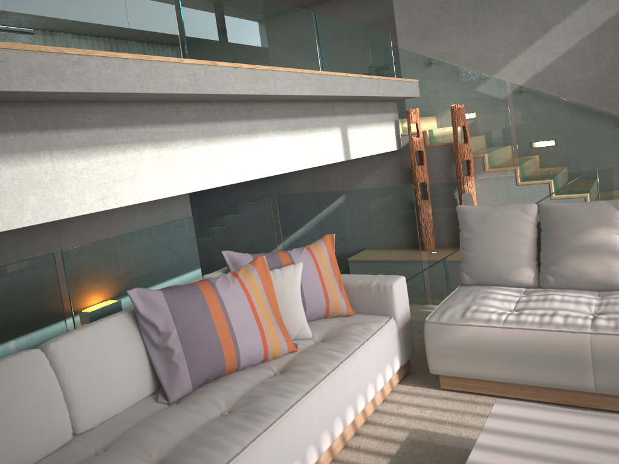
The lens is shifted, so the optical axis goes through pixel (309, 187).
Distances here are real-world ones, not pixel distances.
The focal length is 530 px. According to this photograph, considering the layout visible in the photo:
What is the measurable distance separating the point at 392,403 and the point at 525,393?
0.66 metres

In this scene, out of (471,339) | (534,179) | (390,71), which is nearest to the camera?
(471,339)

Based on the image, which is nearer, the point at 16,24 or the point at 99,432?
the point at 99,432

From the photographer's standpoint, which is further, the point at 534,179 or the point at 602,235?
the point at 534,179

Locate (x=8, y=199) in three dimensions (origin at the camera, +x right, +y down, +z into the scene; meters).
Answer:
(-1.35, 0.06, 2.41)

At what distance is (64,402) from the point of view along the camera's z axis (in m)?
2.05

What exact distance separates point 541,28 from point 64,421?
6688mm

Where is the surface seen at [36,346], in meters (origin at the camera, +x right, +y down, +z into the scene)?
(-1.52, 0.89, 2.98)

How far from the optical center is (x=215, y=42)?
354 cm

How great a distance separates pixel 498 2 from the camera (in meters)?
6.91

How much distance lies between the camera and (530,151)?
5714 mm

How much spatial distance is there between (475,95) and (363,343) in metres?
4.07

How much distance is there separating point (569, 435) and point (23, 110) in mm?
2646

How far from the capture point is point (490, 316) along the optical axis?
8.93ft

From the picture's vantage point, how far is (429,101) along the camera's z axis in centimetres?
621

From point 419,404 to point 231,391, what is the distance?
1047 mm

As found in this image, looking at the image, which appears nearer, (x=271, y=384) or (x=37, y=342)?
(x=271, y=384)

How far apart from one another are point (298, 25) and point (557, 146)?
120 inches

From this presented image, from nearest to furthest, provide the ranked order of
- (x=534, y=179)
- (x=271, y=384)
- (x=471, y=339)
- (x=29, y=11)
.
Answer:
(x=271, y=384), (x=29, y=11), (x=471, y=339), (x=534, y=179)

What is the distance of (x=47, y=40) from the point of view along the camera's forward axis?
2.53 metres

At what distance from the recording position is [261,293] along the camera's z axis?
2598 millimetres

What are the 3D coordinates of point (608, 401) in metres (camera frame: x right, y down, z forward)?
(1.36, 0.98, 2.43)

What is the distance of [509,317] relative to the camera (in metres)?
2.67
